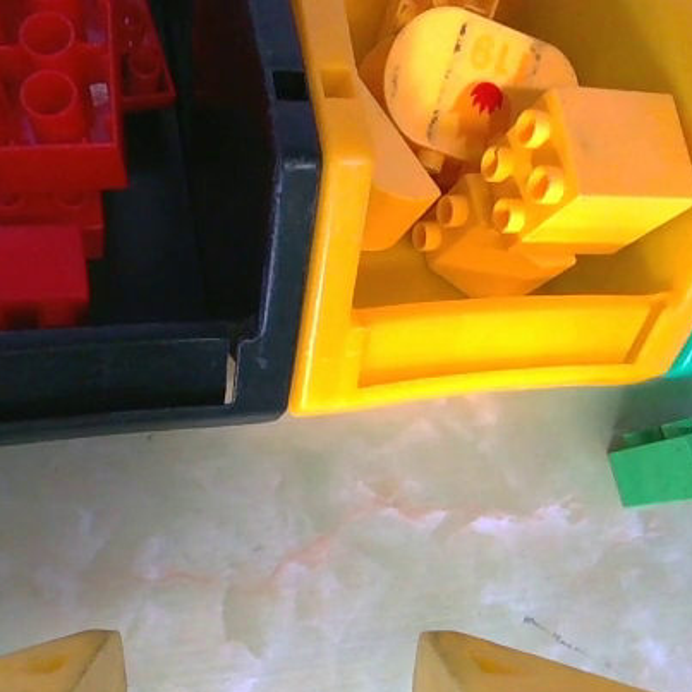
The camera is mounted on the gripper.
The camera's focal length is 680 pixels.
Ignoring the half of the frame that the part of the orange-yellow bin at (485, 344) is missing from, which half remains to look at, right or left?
right
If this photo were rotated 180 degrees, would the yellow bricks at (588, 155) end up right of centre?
no
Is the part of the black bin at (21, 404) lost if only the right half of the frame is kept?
yes
